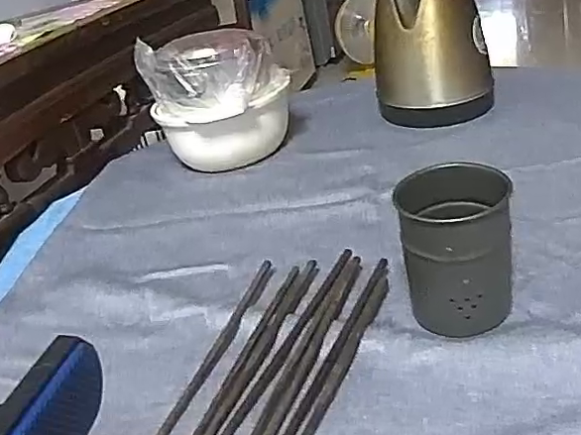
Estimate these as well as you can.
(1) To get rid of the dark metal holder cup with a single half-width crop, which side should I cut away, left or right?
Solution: right
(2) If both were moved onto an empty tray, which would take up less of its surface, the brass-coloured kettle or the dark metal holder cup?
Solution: the dark metal holder cup
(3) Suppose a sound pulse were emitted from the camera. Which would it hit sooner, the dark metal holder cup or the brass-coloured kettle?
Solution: the dark metal holder cup
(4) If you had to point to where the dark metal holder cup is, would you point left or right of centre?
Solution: right
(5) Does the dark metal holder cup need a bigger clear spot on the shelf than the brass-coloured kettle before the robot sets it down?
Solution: no
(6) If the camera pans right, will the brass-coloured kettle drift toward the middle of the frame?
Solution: yes
